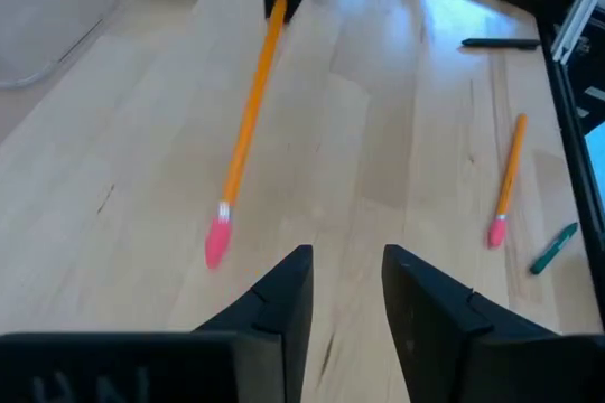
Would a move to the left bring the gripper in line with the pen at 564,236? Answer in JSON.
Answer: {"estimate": false}
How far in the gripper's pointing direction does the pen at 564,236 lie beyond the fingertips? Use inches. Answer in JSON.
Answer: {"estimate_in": 8.1}
